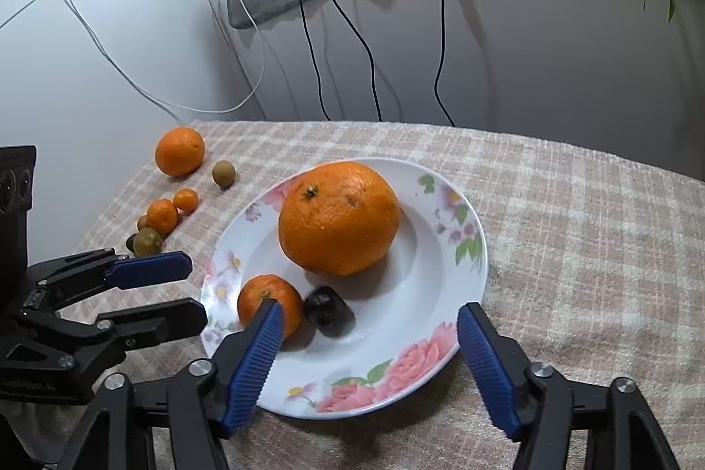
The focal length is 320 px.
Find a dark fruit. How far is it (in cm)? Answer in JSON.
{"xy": [324, 309], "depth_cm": 16.6}
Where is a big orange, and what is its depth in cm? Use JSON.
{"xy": [339, 221], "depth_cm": 16.0}
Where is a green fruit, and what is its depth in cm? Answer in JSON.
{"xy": [149, 240], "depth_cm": 26.3}
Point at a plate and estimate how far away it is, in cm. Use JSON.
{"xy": [407, 300], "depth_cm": 17.8}
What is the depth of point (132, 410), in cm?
5.2
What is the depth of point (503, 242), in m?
0.20
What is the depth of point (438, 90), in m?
0.45
